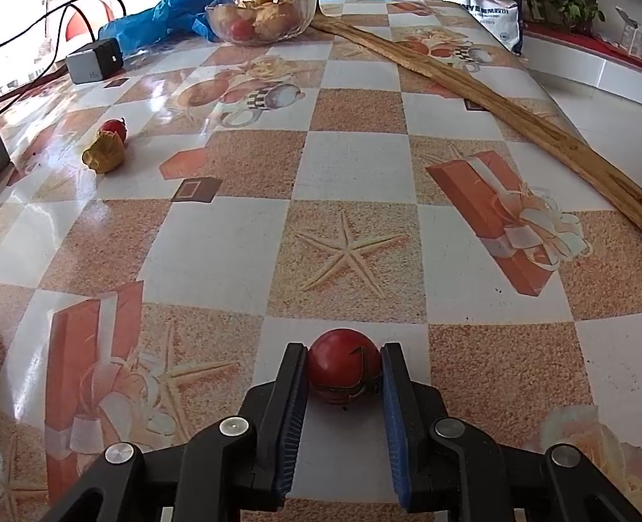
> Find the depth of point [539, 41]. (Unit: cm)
approx. 133.0 cm
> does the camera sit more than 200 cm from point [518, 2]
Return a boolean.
false
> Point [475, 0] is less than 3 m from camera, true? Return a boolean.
true
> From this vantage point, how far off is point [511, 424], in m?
approx. 0.106 m
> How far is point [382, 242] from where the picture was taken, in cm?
approx. 16.1 cm
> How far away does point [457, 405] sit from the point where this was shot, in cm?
approx. 11.4 cm
